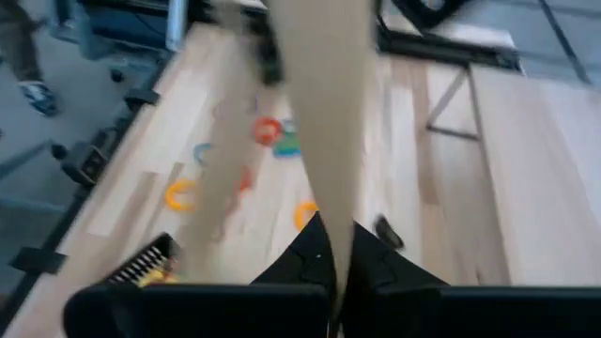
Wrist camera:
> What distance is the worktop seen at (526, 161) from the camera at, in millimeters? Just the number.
361
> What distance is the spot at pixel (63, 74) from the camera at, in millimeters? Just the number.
1646
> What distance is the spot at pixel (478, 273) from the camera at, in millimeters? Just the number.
433
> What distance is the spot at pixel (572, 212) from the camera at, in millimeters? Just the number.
326
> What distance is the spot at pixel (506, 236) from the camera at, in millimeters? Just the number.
305
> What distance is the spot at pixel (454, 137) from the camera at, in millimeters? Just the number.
572
